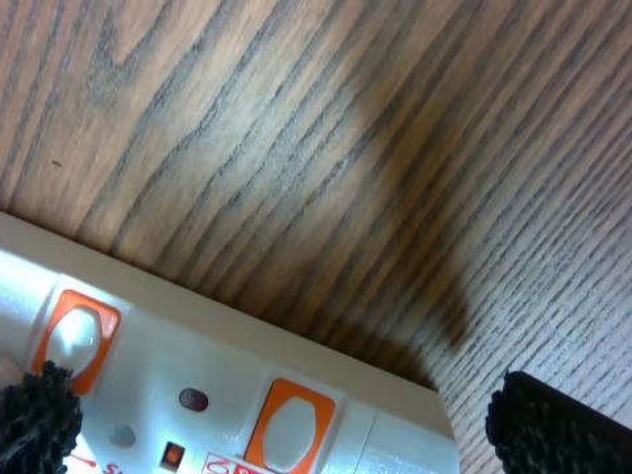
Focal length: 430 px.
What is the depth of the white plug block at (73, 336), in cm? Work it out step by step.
True size ≈ 1.1 cm
Endpoints: (56, 325), (97, 352)
Size in pixels = √((97 − 56)² + (352 − 325)²) = 49 px
Depth = focal length × true size ÷ size in pixels = 430 × 1.1 ÷ 49 = 9.7 cm
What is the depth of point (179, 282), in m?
0.118
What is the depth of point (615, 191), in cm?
9.7
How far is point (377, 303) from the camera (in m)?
0.112
